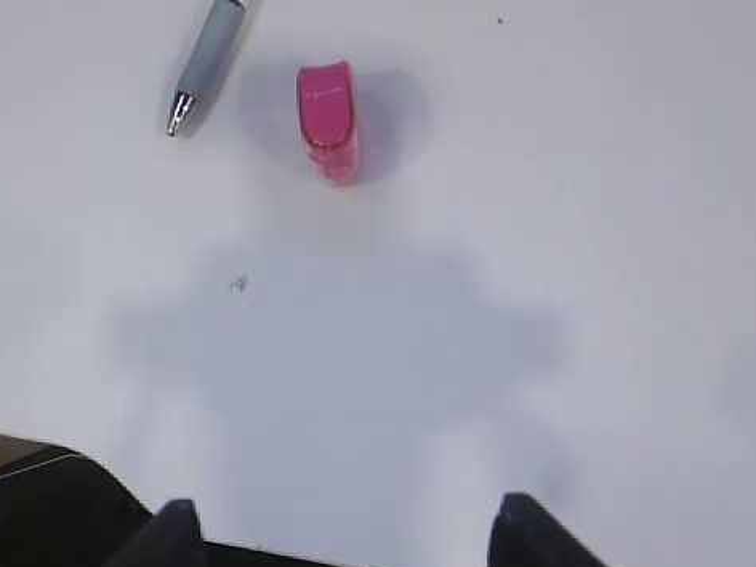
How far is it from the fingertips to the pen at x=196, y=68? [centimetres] 23 centimetres
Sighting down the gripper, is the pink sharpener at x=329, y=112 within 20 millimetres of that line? no
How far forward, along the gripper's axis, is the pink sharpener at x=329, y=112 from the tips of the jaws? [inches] 7 inches
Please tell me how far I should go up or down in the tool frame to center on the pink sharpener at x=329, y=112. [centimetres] 4 centimetres up
